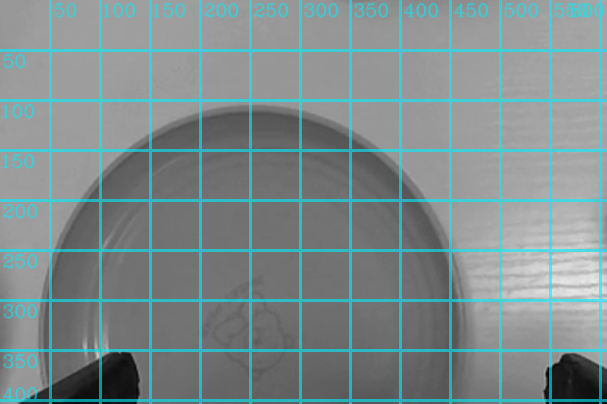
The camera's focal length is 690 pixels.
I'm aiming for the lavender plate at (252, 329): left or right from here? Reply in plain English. Hmm, left.
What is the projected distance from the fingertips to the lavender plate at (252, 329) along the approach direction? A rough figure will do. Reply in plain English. Approx. 4 in.
